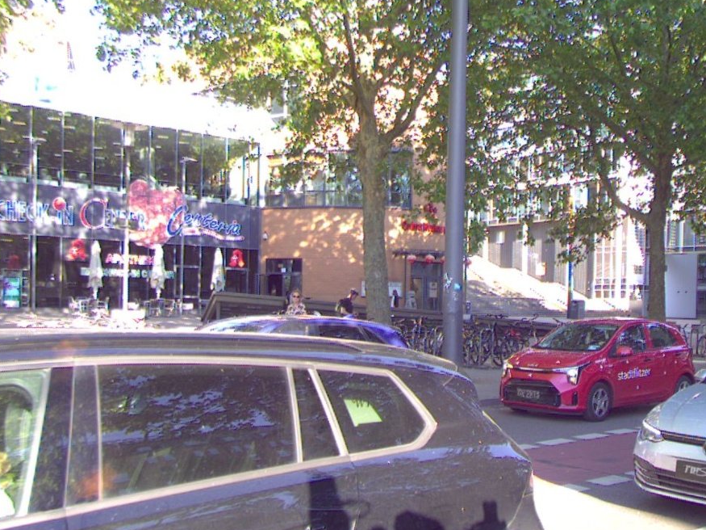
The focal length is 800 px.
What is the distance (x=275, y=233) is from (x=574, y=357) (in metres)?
36.1

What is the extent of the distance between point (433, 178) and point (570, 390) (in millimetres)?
7960

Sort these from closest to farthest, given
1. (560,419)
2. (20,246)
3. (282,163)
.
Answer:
1. (560,419)
2. (282,163)
3. (20,246)

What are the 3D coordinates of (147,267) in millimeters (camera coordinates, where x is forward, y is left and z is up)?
(42967, 10876, -167)

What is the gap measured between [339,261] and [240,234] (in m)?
5.96

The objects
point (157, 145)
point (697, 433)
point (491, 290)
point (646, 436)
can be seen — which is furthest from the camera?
point (491, 290)

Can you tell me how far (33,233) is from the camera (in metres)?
38.7

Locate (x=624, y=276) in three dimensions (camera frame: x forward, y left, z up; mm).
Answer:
(73822, -25231, -1031)

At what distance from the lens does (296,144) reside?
27.1 metres

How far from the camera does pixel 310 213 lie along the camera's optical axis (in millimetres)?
45658

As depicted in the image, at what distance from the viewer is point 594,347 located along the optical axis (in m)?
11.7

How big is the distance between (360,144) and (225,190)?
27.9 meters

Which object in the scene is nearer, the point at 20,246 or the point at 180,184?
the point at 20,246

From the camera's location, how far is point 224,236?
4562cm

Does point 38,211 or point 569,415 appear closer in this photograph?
point 569,415

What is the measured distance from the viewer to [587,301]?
6812 cm

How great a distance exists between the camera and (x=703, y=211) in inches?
1379

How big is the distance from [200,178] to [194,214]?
1965 millimetres

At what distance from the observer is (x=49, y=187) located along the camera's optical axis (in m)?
40.2

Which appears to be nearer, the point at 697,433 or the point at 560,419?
the point at 697,433

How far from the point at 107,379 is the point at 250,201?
45.6m

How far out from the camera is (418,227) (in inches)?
1799

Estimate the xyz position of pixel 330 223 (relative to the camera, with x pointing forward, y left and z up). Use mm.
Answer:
(45358, 1258, 2205)
